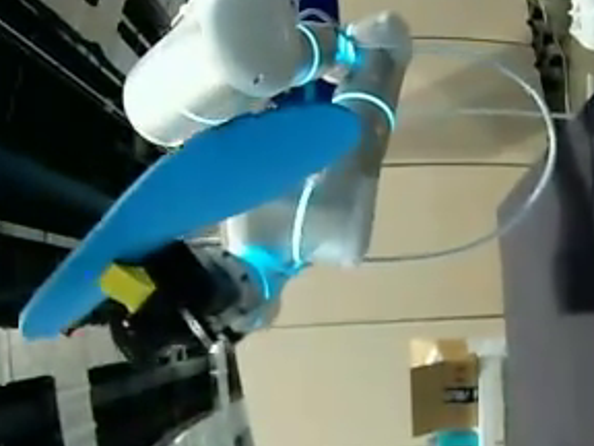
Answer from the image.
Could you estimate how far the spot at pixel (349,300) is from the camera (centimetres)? 225cm.
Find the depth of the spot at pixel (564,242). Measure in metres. 0.59m.
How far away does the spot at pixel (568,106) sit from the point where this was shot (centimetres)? 200cm.
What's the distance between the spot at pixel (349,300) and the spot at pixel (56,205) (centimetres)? 456cm.
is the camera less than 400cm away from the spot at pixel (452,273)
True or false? True.
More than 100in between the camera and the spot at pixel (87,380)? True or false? True.
